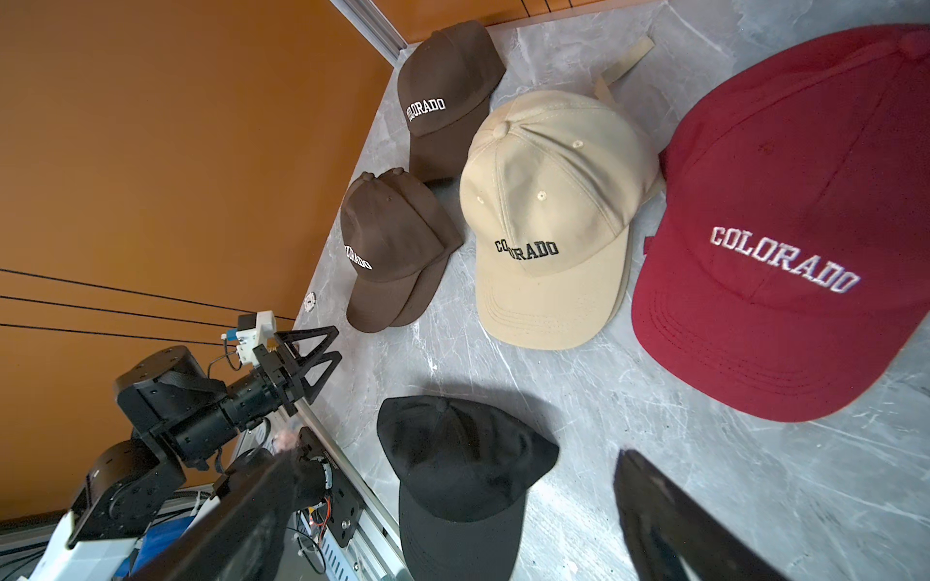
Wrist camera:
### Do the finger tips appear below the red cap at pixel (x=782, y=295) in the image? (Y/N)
Y.

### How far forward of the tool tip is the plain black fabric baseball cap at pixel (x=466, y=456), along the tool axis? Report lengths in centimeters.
15.6 centimeters or so.

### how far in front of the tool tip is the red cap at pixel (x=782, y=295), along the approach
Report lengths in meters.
I'd say 0.137 meters.

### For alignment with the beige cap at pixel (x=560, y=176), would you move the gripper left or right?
Right.

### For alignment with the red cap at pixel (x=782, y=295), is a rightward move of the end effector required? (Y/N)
Y

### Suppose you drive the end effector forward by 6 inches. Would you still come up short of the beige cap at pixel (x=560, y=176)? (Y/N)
Y

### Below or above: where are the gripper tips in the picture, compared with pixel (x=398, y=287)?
The gripper tips appear below pixel (x=398, y=287) in the picture.

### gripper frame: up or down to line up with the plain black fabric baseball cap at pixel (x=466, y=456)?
The gripper should go down.

